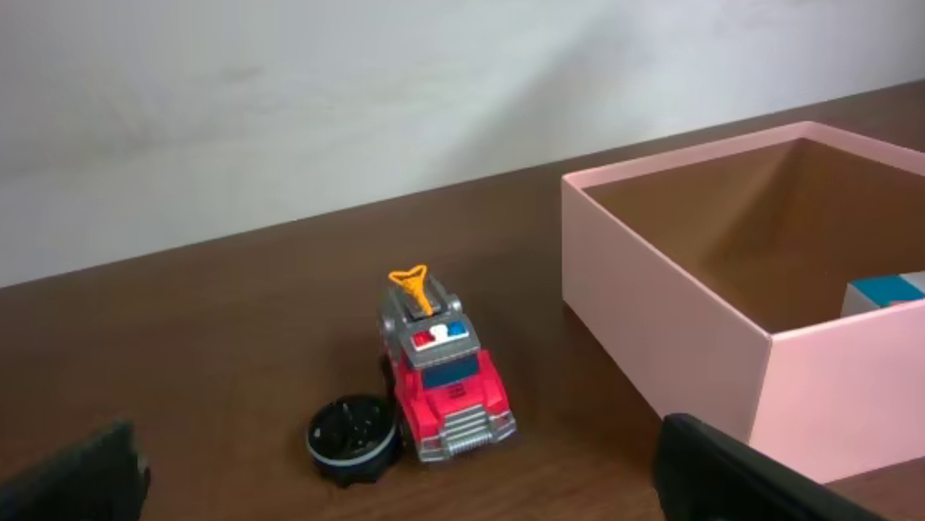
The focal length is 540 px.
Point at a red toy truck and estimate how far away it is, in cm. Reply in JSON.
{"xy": [445, 384], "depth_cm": 28.8}
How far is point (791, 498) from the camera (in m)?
0.064
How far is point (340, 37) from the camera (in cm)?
55.0
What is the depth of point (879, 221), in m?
0.331
